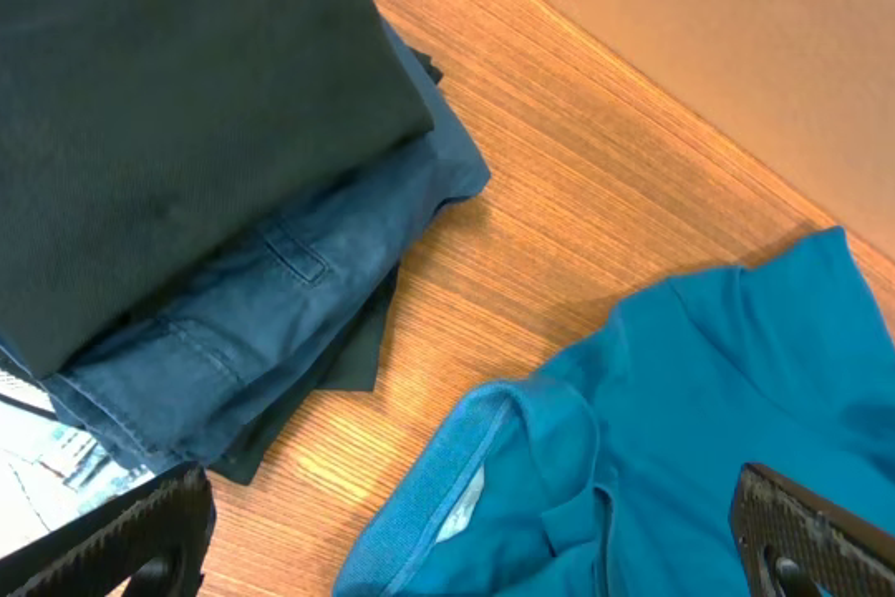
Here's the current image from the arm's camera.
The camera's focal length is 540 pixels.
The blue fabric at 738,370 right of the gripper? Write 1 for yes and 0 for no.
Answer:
1
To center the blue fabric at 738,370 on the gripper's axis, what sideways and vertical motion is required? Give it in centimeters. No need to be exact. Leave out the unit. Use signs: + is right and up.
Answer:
[20, -15]
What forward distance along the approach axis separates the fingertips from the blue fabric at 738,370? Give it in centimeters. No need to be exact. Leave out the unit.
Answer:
27
